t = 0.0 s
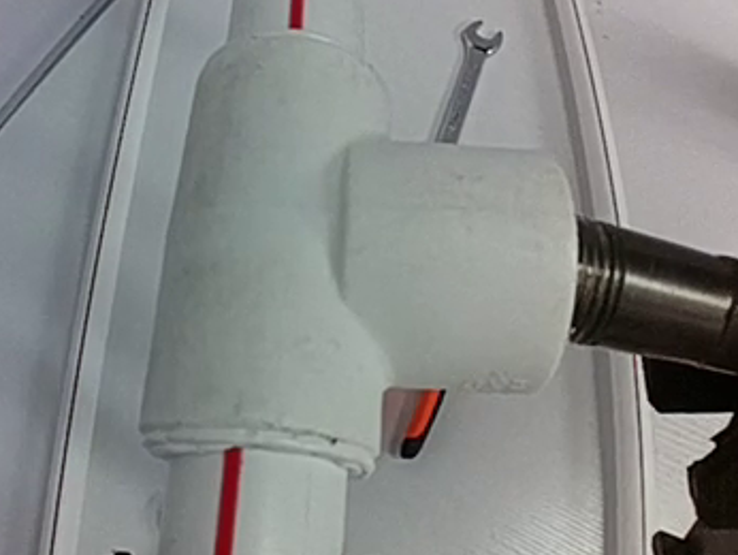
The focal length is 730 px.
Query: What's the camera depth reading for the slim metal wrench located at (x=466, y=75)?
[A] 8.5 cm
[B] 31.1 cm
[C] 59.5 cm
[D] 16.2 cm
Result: C
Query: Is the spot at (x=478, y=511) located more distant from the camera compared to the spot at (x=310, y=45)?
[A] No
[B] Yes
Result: B
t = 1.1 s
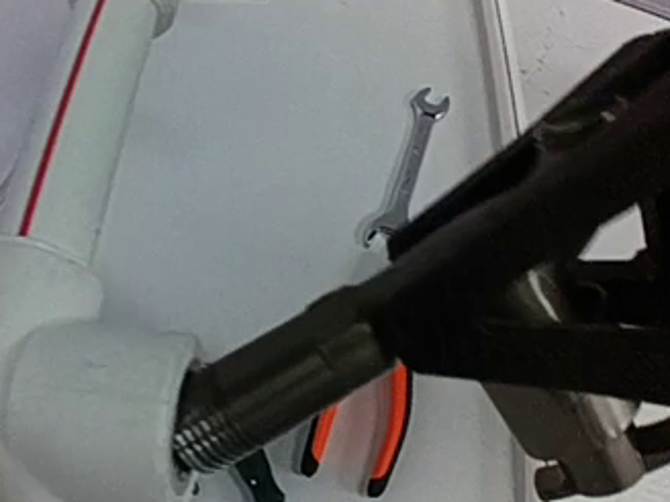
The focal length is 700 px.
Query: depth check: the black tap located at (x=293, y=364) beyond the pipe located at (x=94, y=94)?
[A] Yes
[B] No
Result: B
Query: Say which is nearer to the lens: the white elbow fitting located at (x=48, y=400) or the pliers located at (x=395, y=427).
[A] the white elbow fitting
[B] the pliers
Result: A
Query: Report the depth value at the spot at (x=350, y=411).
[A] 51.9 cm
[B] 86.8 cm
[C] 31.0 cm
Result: A
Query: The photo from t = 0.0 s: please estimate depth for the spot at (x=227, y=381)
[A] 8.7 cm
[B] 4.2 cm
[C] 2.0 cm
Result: A
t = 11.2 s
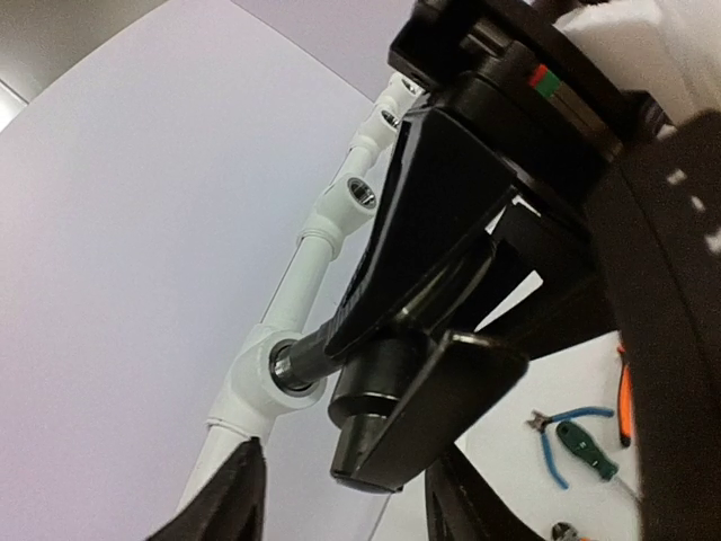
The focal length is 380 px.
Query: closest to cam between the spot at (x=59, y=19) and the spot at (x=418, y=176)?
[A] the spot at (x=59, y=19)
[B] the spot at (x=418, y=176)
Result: B
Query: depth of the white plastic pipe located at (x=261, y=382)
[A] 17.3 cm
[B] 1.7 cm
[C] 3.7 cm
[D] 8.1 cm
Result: A
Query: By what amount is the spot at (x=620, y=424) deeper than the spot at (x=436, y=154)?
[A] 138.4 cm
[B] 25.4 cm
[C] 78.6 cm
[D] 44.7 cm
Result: B
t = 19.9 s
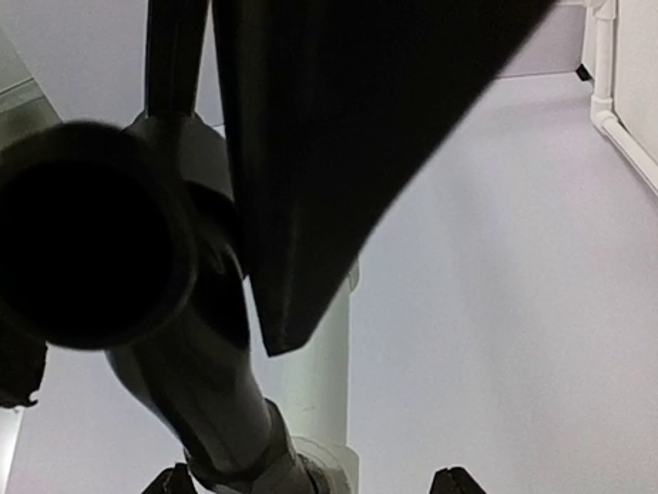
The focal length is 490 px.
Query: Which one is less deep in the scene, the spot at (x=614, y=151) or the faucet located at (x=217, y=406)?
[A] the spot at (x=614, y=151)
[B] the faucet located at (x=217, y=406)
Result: B
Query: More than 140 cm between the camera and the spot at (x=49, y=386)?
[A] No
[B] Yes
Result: A
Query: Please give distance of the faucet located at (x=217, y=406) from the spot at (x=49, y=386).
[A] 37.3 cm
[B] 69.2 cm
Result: B
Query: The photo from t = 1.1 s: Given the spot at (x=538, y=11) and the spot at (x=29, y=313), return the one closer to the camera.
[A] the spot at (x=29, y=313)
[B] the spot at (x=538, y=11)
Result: A
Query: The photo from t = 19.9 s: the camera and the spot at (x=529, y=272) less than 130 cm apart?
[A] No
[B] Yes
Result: B
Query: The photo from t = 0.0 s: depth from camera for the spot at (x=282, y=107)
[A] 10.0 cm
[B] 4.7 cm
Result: A
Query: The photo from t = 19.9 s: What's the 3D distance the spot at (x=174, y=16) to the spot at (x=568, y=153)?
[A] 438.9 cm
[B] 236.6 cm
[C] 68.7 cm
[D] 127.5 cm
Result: C
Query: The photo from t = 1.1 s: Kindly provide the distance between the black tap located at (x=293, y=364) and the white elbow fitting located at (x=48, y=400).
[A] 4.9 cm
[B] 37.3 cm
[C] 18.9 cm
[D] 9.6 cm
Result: A
